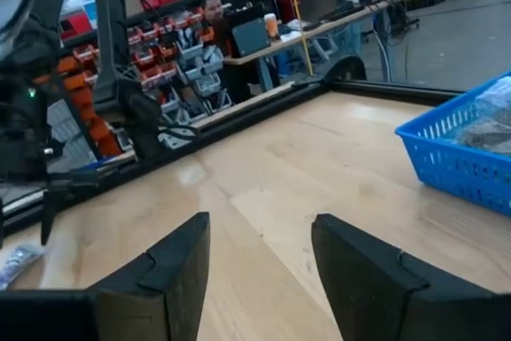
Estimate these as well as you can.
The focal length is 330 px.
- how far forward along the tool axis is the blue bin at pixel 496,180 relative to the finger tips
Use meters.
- To be level with the blue bin at pixel 496,180, the gripper must still advance 0.113 m.
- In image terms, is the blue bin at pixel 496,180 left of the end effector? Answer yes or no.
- No
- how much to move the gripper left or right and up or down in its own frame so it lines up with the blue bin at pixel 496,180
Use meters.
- To line the gripper up with the blue bin at pixel 496,180 in its own frame, it should move 0.177 m right and 0.031 m down.
